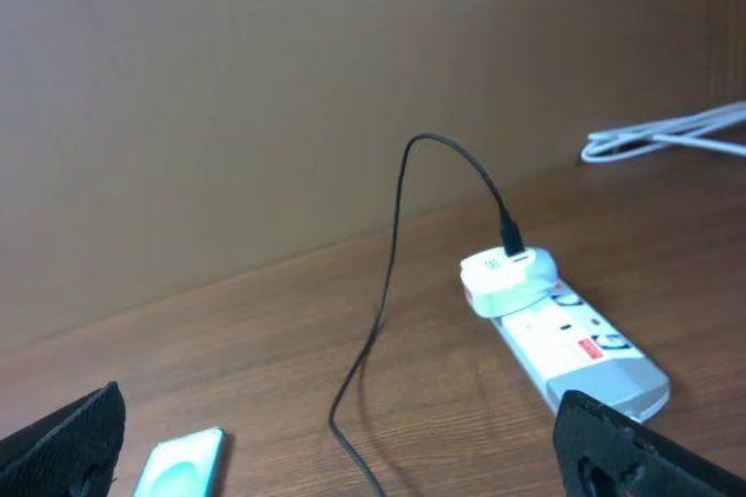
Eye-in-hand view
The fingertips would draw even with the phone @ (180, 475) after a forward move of 16.4 centimetres.
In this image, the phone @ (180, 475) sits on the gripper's left.
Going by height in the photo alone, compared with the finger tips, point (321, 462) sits lower.
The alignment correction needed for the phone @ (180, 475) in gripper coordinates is 12.3 centimetres left and 22.9 centimetres down.
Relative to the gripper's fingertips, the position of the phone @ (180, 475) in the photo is lower.
